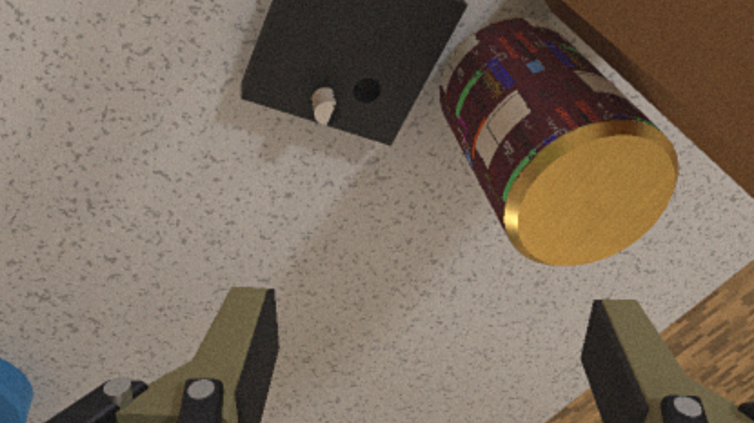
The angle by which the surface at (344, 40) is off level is 0°.
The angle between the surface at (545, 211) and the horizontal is 0°.
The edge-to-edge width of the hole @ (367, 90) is 0.5 inches.
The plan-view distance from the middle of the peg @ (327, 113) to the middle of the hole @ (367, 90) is 0.8 inches.
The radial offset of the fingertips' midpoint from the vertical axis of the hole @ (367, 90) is 1.4 inches.
